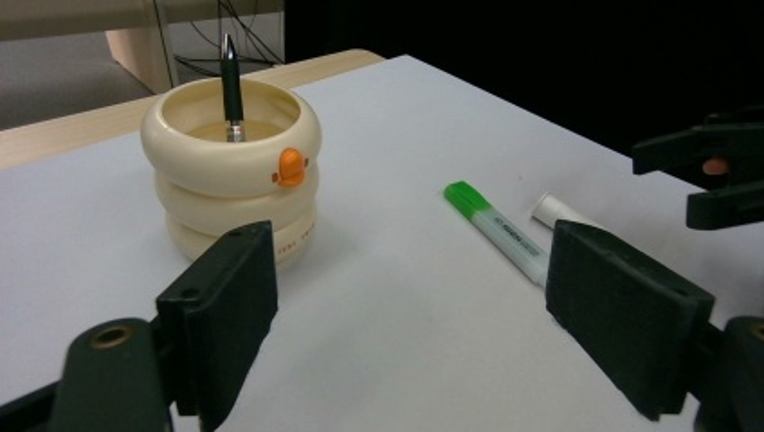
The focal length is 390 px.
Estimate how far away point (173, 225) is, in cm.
24.9
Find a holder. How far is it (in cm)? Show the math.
Location: (233, 170)
Endpoints: (154, 165), (318, 177)
Span in the image = √((318 − 154)² + (177 − 165)²) = 164 px
True span ≈ 9.2 cm
Depth = focal length × true span / span in the image = 390 × 9.2 / 164 = 21.9 cm
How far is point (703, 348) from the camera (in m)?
0.07
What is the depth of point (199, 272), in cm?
7.4
